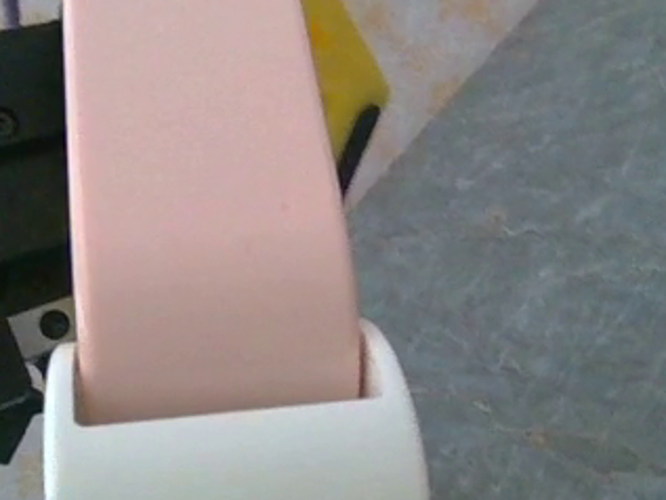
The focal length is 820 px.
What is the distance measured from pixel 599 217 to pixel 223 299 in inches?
17.04

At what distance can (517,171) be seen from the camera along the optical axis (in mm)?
556

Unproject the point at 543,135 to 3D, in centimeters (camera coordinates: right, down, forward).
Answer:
(13.7, -7.5, 56.2)

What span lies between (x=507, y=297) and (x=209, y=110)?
1.392 ft

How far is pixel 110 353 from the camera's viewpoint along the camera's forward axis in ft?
0.201

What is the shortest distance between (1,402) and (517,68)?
1.884ft

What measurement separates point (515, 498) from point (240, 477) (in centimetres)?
35.0

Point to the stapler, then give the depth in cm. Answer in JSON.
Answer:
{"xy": [227, 427], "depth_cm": 5.9}

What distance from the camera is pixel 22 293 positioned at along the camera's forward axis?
5.89 inches

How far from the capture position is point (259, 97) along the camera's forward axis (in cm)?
7.2

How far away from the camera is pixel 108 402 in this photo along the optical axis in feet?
0.200

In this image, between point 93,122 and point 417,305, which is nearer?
point 93,122

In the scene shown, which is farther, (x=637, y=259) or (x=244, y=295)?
(x=637, y=259)

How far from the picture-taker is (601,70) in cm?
56.1

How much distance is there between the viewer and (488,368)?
451mm

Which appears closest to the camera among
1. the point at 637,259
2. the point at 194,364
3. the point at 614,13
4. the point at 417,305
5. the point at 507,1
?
the point at 194,364

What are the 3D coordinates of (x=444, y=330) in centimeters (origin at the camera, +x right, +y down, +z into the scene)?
(6.6, 4.9, 49.9)

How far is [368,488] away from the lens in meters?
0.060
